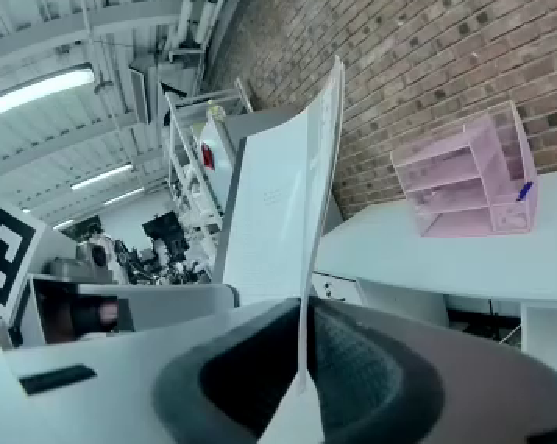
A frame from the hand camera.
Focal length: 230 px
Guess how far pixel 219,165 is from the lens. Round it. Answer: 125 cm
Which is closest to the camera between pixel 180,176 and pixel 414,170? Answer: pixel 414,170
Tell me which of pixel 395,137 and pixel 392,231 is more distant from the lens. Answer: pixel 395,137
Please verify whether the lens is less than 26 cm from pixel 481,140. Return a boolean. Answer: false
At what distance from the camera does pixel 188,148 appear? Round it. Answer: 153 cm
